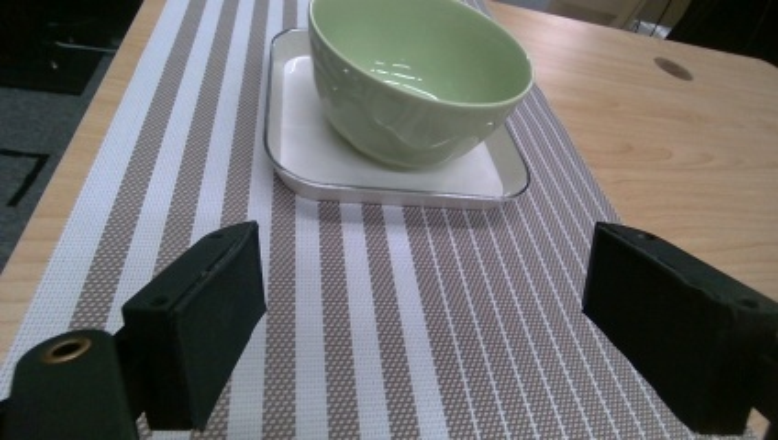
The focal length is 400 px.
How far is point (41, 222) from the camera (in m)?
0.162
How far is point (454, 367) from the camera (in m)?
0.167
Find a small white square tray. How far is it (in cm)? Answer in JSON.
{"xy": [325, 169], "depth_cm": 21.8}
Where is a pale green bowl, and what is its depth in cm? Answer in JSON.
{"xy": [422, 68], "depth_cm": 26.2}
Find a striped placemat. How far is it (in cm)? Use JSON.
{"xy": [428, 340], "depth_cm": 17.2}
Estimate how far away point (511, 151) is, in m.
0.249
